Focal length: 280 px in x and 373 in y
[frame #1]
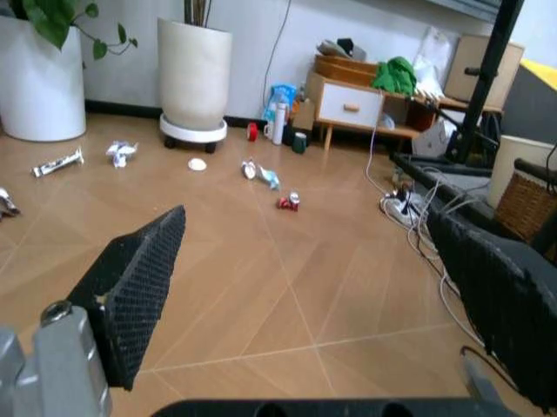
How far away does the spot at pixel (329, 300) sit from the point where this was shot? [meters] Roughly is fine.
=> 0.9 m
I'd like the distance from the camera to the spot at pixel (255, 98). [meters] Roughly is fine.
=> 2.1 m
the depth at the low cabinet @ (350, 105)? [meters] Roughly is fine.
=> 2.0 m
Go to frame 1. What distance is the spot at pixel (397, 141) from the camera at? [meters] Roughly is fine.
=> 2.5 m
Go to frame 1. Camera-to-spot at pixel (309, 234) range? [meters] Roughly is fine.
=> 1.2 m
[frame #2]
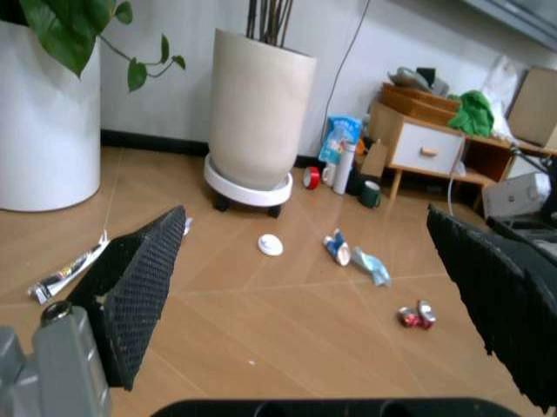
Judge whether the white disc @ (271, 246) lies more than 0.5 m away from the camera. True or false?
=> true
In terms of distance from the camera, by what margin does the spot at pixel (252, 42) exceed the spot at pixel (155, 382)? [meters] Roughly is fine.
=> 0.3 m
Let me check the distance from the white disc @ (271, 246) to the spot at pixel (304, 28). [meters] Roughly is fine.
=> 1.0 m
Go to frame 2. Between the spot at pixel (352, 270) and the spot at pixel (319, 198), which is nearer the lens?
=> the spot at pixel (352, 270)
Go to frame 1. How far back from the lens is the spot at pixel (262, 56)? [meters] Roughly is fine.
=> 2.0 m
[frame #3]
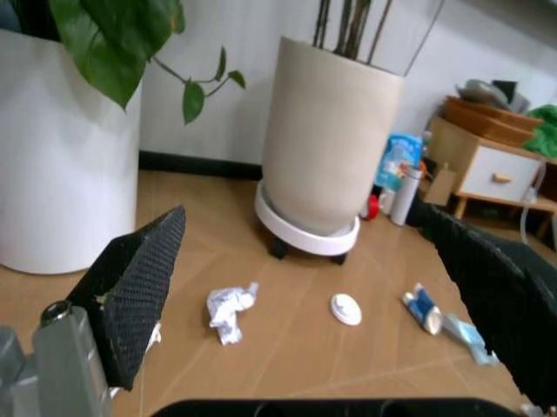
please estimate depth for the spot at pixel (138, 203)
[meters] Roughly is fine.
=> 1.0 m
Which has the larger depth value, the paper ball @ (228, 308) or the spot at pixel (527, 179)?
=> the spot at pixel (527, 179)
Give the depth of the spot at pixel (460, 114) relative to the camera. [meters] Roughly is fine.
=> 1.4 m
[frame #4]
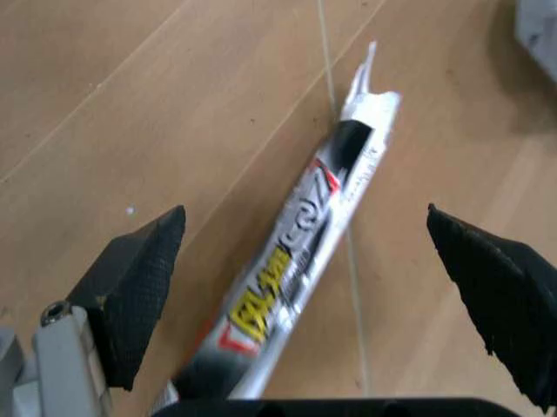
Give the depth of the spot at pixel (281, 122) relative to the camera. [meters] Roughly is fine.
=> 0.2 m
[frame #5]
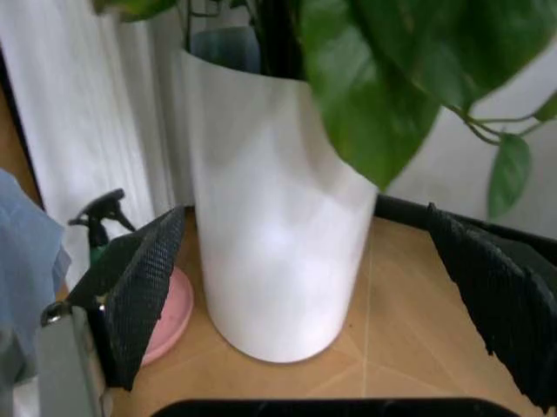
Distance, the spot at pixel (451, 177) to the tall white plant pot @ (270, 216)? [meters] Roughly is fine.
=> 0.7 m
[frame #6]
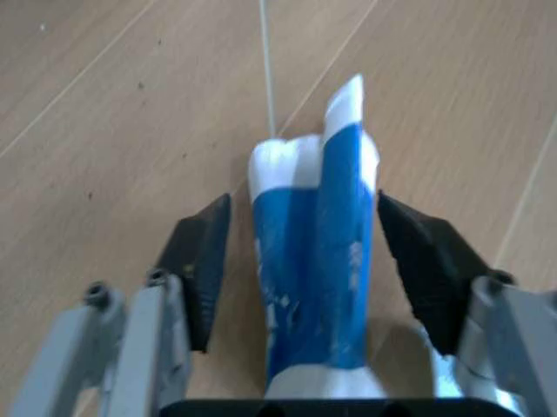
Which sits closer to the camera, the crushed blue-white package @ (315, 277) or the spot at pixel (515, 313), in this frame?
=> the spot at pixel (515, 313)
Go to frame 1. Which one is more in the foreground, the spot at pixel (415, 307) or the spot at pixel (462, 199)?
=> the spot at pixel (415, 307)
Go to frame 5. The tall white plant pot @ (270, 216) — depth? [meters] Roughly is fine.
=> 0.4 m
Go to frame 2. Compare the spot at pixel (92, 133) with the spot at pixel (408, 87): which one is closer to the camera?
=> the spot at pixel (92, 133)
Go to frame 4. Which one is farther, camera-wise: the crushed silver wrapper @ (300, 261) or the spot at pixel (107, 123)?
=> the spot at pixel (107, 123)
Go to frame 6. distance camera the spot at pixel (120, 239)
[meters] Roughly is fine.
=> 0.2 m
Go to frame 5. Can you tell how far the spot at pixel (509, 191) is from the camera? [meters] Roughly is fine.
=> 0.3 m
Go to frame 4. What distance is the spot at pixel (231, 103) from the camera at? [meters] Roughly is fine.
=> 0.2 m
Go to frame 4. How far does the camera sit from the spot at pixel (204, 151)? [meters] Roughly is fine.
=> 0.2 m
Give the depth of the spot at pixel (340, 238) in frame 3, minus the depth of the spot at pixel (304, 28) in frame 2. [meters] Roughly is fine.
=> -0.6 m
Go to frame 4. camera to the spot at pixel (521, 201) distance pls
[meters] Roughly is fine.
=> 0.2 m
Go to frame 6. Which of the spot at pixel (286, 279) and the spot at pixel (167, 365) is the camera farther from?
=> the spot at pixel (286, 279)
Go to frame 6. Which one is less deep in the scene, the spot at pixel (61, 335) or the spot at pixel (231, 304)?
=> the spot at pixel (61, 335)
